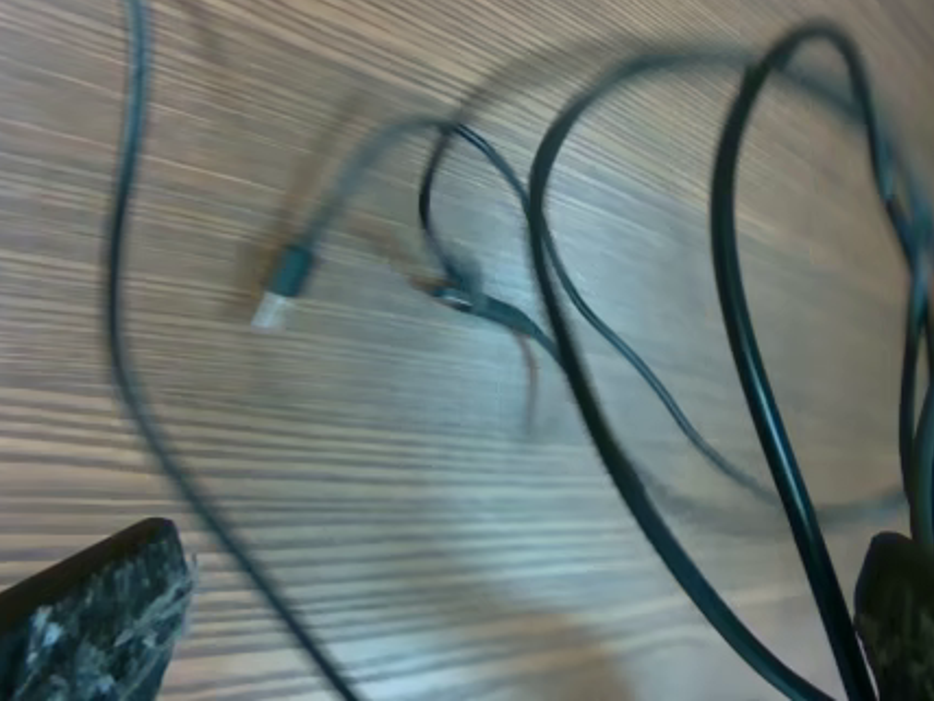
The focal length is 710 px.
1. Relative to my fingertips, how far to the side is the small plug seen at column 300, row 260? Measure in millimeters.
Left by 77 millimetres.
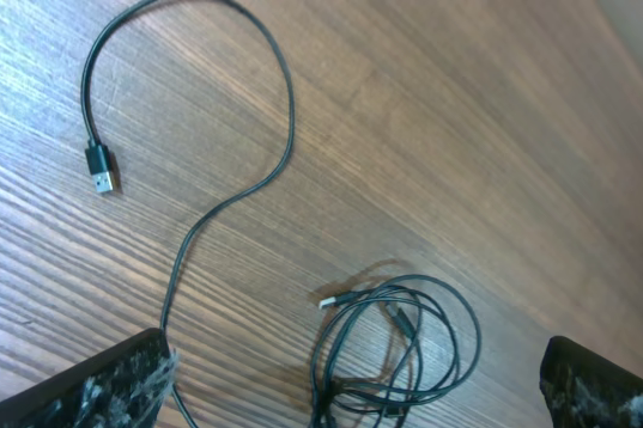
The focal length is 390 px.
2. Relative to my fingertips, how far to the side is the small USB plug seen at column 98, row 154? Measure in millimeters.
Left by 167 millimetres.
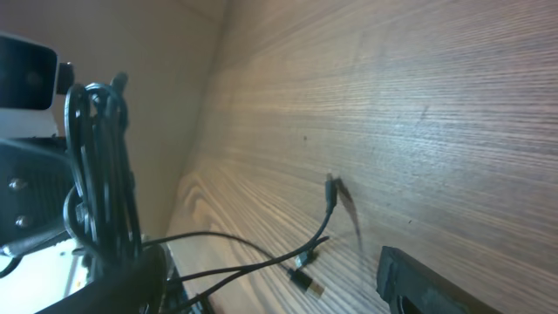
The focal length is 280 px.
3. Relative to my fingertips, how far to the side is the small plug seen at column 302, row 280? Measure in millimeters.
Right by 29 millimetres.
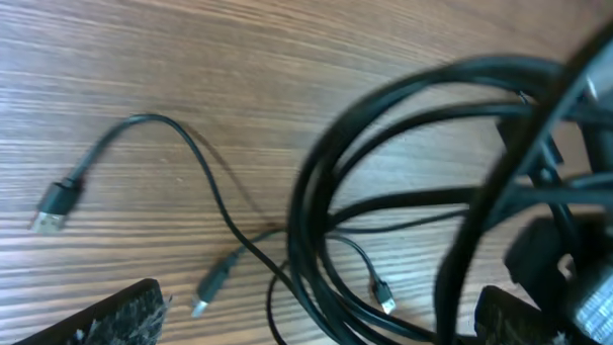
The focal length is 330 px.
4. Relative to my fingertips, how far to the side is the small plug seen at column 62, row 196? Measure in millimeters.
Left by 141 millimetres.
